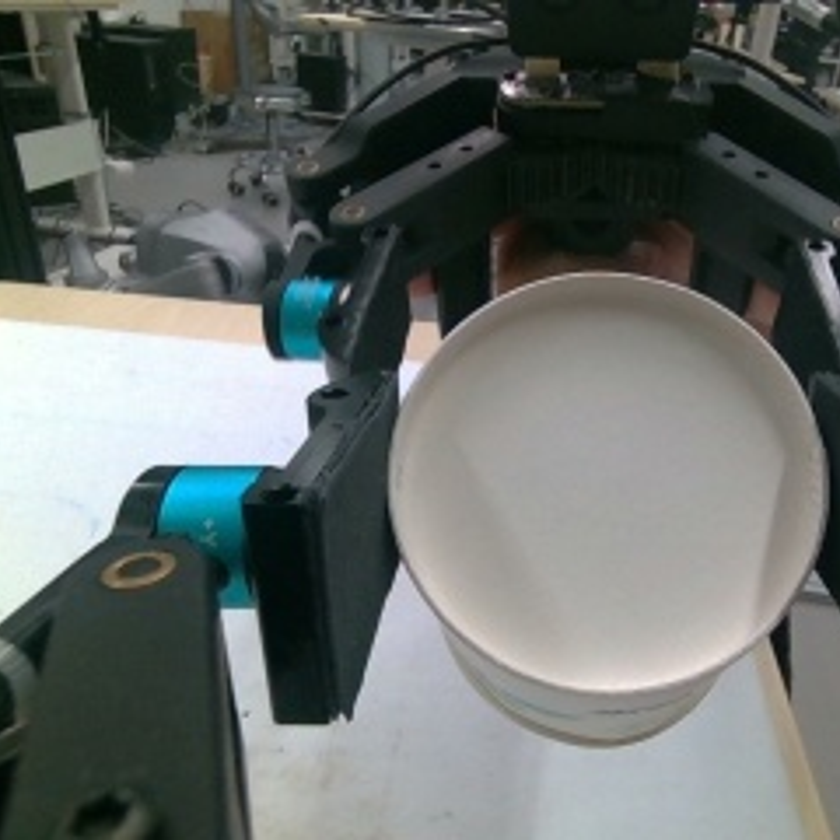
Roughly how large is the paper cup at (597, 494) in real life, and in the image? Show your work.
True span ≈ 5.0 cm
Edge pixels: (451, 641), (756, 337)
Span in pixels = √((756 - 451)² + (641 - 337)²) = 431 px
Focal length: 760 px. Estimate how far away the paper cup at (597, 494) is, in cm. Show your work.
Distance from the camera = focal length · true span / span in pixels = 760 · 5.0 / 431 = 8.8 cm
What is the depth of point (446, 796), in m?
0.257
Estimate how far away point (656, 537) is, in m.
0.083
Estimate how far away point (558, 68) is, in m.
0.173
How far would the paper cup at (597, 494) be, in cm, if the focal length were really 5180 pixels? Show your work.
Distance from the camera = focal length · true span / span in pixels = 5180 · 5.0 / 431 = 60.1 cm
